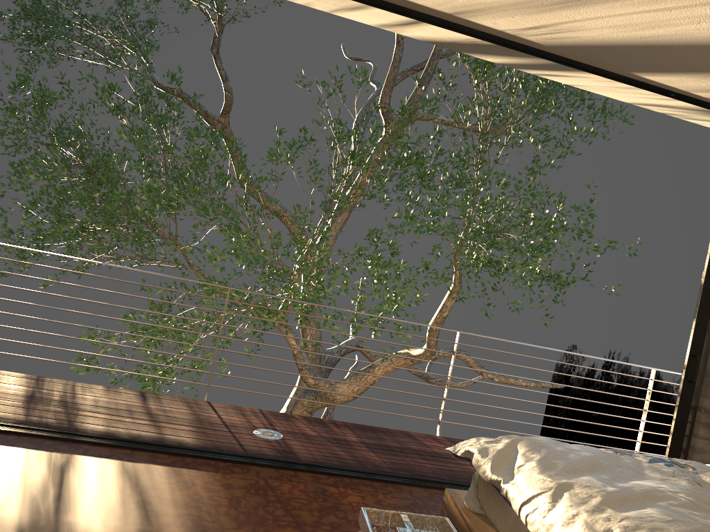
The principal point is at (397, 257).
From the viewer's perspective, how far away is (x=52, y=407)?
3321 millimetres

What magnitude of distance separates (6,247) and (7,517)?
7.70 m

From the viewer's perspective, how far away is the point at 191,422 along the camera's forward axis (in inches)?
140

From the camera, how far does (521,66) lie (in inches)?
159

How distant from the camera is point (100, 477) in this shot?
2.63m

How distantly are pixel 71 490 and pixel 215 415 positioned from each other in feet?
4.41

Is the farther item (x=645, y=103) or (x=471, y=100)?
(x=471, y=100)

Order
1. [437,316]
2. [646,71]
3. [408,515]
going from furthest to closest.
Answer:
[437,316] → [646,71] → [408,515]

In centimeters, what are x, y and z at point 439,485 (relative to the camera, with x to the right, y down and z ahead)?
(23, 126, 337)

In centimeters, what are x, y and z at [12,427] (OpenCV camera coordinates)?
(-186, 82, 295)

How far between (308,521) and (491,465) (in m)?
0.87

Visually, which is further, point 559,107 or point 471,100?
point 559,107

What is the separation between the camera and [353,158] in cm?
708

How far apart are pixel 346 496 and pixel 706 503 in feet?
5.36

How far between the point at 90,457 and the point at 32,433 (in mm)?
340

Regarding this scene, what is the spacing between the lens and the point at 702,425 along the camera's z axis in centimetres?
371

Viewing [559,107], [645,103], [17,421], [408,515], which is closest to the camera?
[408,515]

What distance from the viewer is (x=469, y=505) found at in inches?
95.7

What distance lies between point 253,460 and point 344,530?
2.48 feet

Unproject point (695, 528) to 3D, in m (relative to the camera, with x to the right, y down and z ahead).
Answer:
(0.84, 0.76, 1.73)

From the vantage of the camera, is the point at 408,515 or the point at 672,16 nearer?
the point at 408,515

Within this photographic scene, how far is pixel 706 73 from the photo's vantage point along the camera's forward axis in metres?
3.02

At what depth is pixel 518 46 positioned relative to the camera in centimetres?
339
